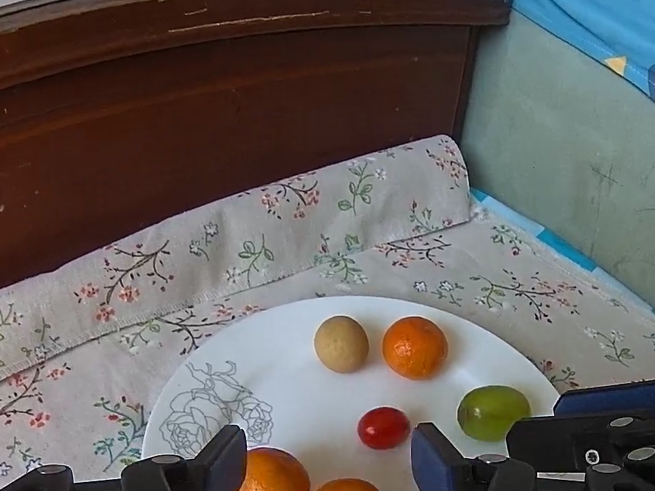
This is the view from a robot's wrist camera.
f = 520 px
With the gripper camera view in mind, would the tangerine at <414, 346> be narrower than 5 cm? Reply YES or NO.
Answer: YES
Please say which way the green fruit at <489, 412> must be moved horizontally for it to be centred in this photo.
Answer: Left
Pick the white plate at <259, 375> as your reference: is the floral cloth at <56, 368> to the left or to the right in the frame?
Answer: Left
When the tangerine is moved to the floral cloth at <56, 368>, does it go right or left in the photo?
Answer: Left
